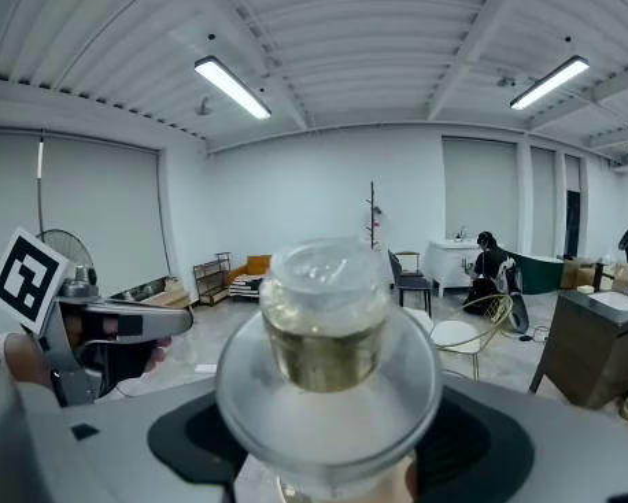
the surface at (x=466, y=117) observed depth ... 97.5 in.
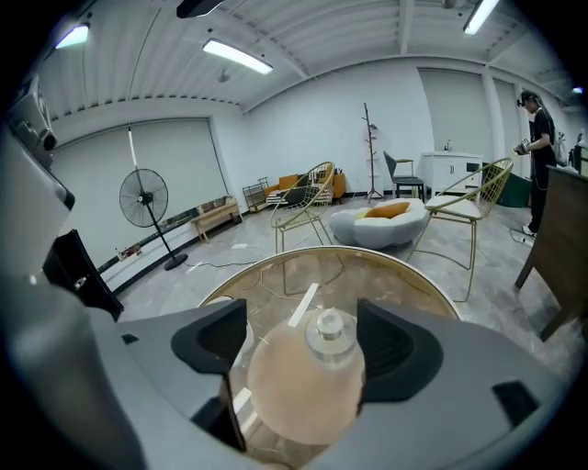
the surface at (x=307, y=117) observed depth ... 96.9 in.
